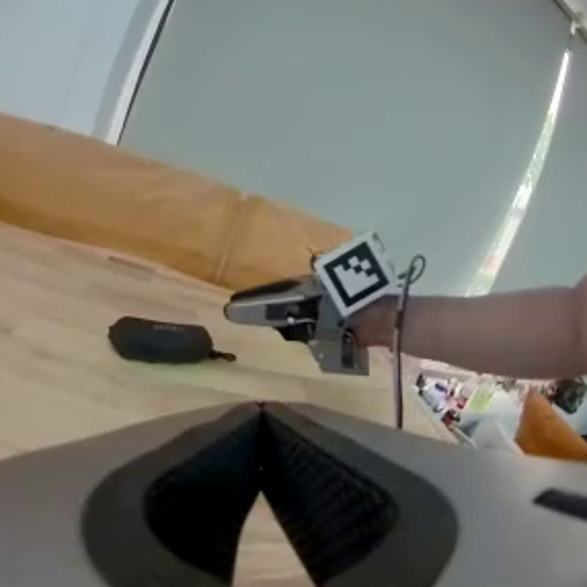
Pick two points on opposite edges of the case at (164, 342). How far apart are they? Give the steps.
True size ≈ 16.1 cm
Edges: (110, 336), (214, 349)
Apparent size = √((214 - 110)² + (349 - 336)²) = 105 px
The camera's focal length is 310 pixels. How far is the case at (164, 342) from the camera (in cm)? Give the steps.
Distance = focal length · true size / apparent size = 310 · 16.1 / 105 = 47.5 cm
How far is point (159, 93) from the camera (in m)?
0.890
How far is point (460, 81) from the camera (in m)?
0.996
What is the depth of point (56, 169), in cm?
69.2
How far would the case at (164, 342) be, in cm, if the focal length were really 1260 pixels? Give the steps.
Distance = focal length · true size / apparent size = 1260 · 16.1 / 105 = 193.2 cm
